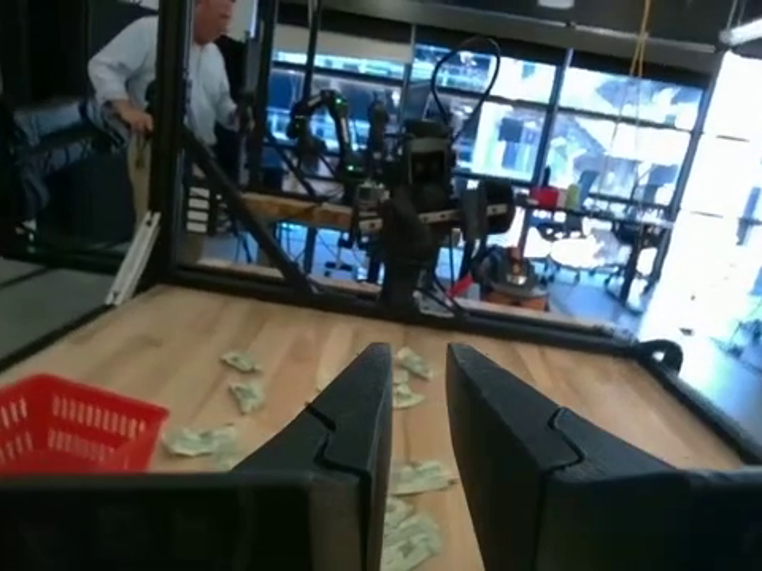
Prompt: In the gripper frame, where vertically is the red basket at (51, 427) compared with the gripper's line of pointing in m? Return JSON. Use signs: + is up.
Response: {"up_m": -0.171}

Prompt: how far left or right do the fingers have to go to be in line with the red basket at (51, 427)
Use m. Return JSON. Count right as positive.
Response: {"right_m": -0.247}

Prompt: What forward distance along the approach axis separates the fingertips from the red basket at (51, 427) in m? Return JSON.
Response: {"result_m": 0.212}

